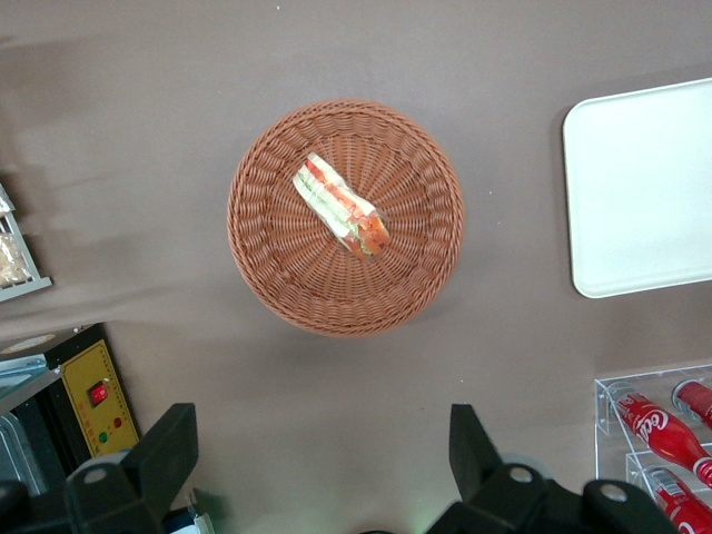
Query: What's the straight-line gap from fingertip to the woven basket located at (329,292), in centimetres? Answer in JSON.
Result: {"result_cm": 43.3}
